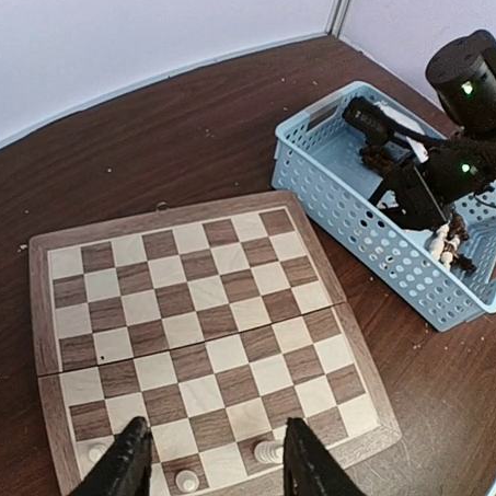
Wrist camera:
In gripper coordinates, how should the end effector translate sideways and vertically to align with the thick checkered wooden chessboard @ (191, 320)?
left 0.9 inches and down 4.0 inches
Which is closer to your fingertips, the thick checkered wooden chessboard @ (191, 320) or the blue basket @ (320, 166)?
thick checkered wooden chessboard
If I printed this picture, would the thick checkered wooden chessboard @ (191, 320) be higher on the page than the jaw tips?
yes
